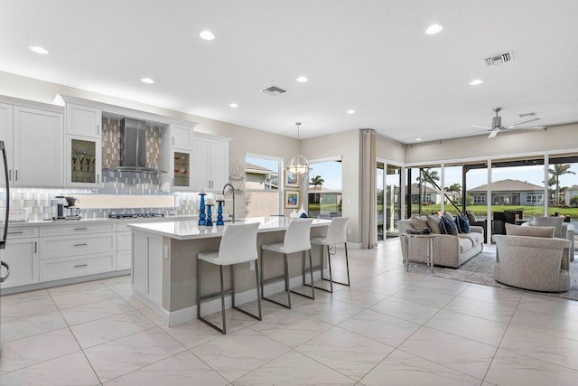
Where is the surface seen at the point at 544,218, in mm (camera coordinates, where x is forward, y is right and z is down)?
(5922, 4940, 490)

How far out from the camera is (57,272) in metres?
4.00

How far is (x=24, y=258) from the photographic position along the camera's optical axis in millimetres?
3760

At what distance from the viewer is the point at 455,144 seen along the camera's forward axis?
835cm

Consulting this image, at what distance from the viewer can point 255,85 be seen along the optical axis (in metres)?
4.52

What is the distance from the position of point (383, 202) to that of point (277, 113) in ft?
13.6

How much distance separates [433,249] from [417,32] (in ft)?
12.1

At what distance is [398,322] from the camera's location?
2.98 metres

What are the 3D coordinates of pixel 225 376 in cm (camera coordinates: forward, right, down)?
(206, -43, 124)

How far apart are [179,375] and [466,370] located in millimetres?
1996

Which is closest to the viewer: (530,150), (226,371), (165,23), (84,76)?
(226,371)

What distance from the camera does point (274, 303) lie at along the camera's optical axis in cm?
349

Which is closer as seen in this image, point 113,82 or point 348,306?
point 348,306

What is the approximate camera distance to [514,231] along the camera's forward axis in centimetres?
432

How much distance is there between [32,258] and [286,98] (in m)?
4.16

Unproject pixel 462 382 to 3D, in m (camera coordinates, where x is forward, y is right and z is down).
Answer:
(2.01, 1.14, 1.24)

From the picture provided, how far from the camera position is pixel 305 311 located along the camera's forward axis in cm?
325

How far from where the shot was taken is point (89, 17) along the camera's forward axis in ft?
9.34

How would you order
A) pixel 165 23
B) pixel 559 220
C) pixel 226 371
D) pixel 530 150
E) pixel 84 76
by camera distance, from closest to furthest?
1. pixel 226 371
2. pixel 165 23
3. pixel 84 76
4. pixel 559 220
5. pixel 530 150

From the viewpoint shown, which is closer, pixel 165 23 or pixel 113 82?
pixel 165 23

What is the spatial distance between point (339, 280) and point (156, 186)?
3.58 m

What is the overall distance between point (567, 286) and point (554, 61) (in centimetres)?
278
